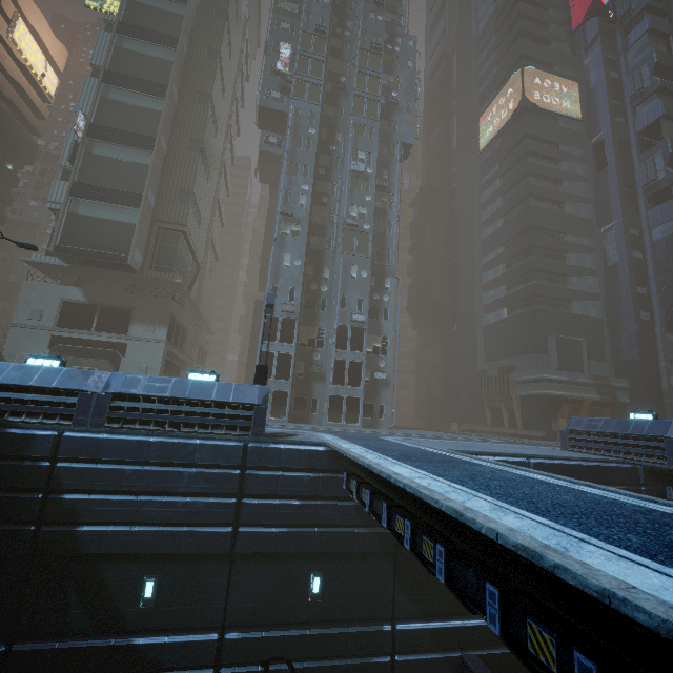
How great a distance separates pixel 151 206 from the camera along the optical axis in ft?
104

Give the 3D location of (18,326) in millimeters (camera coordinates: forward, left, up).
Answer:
(28172, 26631, 836)

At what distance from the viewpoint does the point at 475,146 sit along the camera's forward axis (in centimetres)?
4919

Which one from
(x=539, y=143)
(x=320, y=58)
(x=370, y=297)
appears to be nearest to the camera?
(x=370, y=297)

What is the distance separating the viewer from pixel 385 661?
1183 cm

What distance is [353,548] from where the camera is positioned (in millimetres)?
12336

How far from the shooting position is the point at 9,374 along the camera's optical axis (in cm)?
1170

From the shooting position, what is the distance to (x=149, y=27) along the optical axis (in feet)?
111

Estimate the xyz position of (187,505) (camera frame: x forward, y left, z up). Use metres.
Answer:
(11.45, 5.06, -5.74)

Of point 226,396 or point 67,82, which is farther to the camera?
point 67,82

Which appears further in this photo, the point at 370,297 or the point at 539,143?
the point at 539,143

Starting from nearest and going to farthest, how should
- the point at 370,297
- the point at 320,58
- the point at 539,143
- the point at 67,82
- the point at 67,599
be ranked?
the point at 67,599 → the point at 370,297 → the point at 320,58 → the point at 539,143 → the point at 67,82

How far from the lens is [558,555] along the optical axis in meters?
3.13

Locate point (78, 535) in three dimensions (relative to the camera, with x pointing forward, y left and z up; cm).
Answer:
(1062, 815, -629)

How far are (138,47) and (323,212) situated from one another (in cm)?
2449

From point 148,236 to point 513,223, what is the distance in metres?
39.7

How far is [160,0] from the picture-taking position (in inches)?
1362

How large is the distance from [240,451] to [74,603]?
6450 mm

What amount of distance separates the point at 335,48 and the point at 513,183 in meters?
25.4

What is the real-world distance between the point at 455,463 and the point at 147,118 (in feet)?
128

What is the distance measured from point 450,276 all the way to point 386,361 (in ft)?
74.4

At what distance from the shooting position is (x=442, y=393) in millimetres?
43844

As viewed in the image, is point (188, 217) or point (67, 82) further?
point (67, 82)
